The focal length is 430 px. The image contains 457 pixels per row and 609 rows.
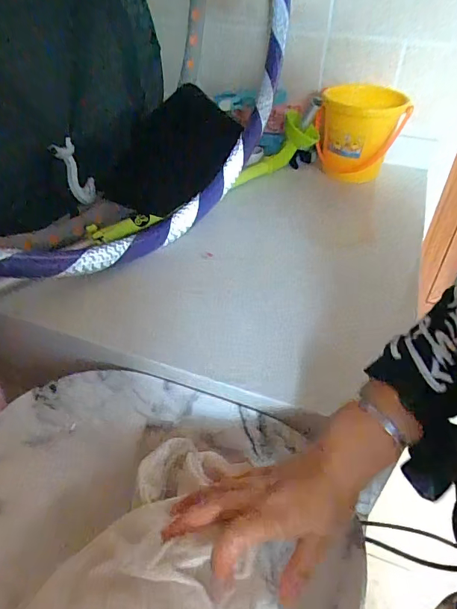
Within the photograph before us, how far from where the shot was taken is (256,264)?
1016mm

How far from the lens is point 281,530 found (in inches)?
12.86

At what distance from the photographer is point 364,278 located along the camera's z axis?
1.155m

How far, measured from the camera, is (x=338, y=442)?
35.4 cm

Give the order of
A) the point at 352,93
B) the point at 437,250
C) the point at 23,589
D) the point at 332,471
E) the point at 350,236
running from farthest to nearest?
1. the point at 437,250
2. the point at 350,236
3. the point at 352,93
4. the point at 23,589
5. the point at 332,471

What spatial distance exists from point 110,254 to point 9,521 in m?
0.344

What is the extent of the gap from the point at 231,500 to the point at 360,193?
29.36 inches

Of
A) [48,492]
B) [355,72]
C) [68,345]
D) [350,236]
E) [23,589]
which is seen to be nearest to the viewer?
[23,589]

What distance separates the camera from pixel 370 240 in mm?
1060

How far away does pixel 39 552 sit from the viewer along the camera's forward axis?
44.8 centimetres

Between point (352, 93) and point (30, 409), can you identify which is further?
point (352, 93)

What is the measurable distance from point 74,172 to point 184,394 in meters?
0.445

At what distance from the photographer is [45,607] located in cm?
32.7

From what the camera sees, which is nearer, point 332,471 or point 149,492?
point 332,471

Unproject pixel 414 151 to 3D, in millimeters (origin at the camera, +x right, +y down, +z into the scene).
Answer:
(388, -319, 893)

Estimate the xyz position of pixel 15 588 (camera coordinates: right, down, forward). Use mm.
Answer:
(-210, 280, 422)

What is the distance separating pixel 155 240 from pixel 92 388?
0.258 metres

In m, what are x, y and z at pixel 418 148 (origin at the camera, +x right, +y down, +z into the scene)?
(0.396, -0.326, 0.891)

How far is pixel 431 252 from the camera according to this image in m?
1.170

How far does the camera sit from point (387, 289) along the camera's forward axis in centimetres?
120.4

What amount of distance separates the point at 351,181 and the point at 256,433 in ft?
1.982

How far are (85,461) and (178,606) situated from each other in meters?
0.243

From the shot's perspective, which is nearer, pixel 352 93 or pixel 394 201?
pixel 352 93
